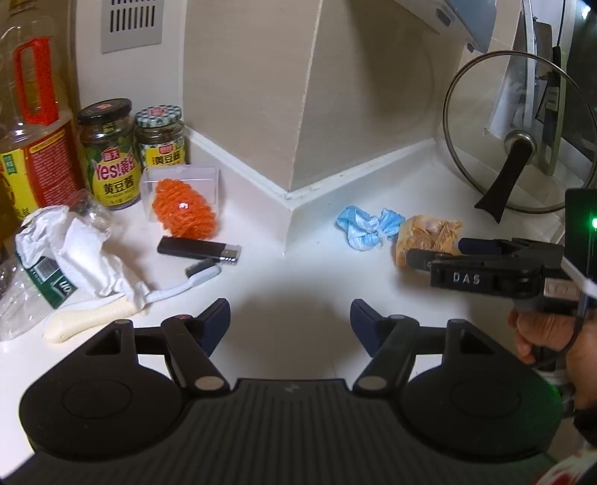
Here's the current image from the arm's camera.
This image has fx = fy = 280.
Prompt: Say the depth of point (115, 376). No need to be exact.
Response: 6 cm

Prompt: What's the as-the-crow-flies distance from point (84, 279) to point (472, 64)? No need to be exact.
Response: 59 cm

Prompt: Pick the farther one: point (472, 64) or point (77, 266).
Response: point (472, 64)

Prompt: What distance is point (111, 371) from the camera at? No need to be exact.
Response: 6 cm

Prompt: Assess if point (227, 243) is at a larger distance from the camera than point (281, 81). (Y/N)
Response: Y

